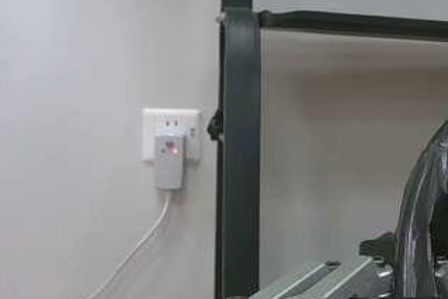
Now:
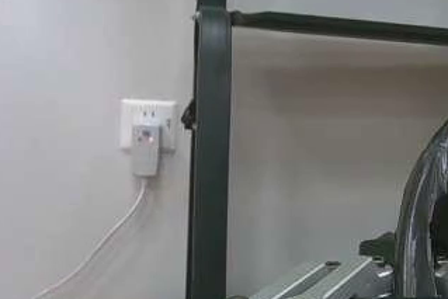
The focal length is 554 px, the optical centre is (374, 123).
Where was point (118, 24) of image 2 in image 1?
[138, 29]
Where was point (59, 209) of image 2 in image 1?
[80, 226]
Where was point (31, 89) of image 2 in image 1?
[49, 99]
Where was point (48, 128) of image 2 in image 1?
[67, 140]
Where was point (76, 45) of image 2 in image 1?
[95, 52]
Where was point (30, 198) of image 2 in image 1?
[50, 215]
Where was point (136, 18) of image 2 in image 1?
[157, 23]
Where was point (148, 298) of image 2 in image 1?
out of view
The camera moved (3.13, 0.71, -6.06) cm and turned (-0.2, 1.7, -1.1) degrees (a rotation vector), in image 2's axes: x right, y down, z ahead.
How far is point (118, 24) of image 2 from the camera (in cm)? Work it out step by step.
Match in image 1: (138, 29)
Lens distortion: small
Without the rotation = (138, 29) rotated by (0.2, -1.7, 1.1) degrees = (120, 21)
Disparity in y = 21 - 24 = -3 px, too small to triangulate
Depth: about 89.1 cm
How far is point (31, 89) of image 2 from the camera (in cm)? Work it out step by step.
Match in image 1: (49, 99)
Lens distortion: small
Without the rotation = (49, 99) rotated by (0.2, -1.7, 1.1) degrees = (27, 90)
Disparity in x = 27 - 31 = -4 px, too small to triangulate
Depth: about 87.0 cm
